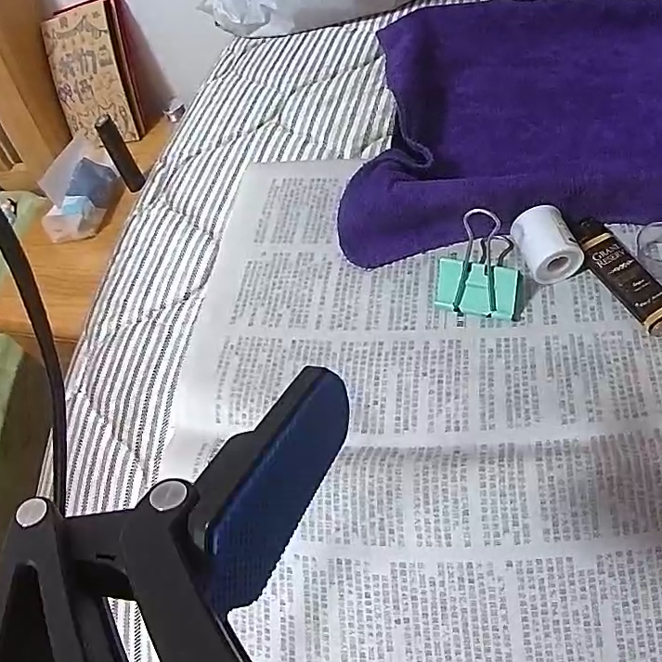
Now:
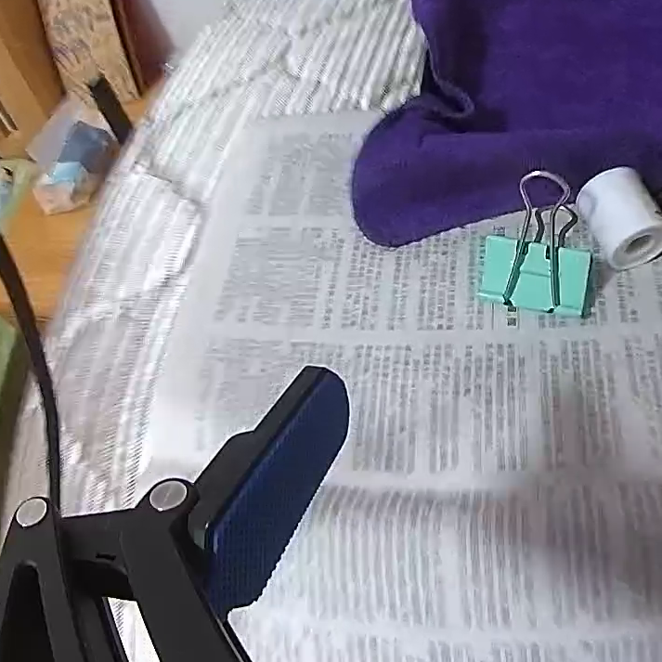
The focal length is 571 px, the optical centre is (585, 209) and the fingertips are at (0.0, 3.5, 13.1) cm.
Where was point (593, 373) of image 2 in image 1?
[520, 361]
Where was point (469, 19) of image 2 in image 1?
[432, 86]
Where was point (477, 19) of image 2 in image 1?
[439, 86]
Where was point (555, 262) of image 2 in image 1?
[492, 278]
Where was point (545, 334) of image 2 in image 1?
[485, 333]
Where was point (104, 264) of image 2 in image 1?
[129, 281]
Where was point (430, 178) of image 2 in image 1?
[400, 216]
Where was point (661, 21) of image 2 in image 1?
[599, 81]
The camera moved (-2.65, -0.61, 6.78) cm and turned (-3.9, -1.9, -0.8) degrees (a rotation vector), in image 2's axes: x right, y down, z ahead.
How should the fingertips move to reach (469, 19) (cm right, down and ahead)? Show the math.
In image 1: (432, 86)
Lens distortion: too large to triangulate
Estimated depth ≈ 32.2 cm
Right of the camera ≈ -6.9 cm
Down from the camera ≈ -11.3 cm
From the fingertips = (right, down, depth) − fingertips = (-6.9, -11.3, 32.2) − (0.0, 3.5, 13.1) = (-6.9, -14.8, 19.1) cm
Would the fingertips close on that exact spot? no
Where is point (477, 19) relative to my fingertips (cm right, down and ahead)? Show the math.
In image 1: (439, 86)
Lens distortion: too large to triangulate
Estimated depth ≈ 33.1 cm
Right of the camera ≈ -6.6 cm
Down from the camera ≈ -11.6 cm
From the fingertips = (right, down, depth) − fingertips = (-6.6, -11.6, 33.1) − (0.0, 3.5, 13.1) = (-6.6, -15.1, 20.0) cm
Would the fingertips close on that exact spot? no
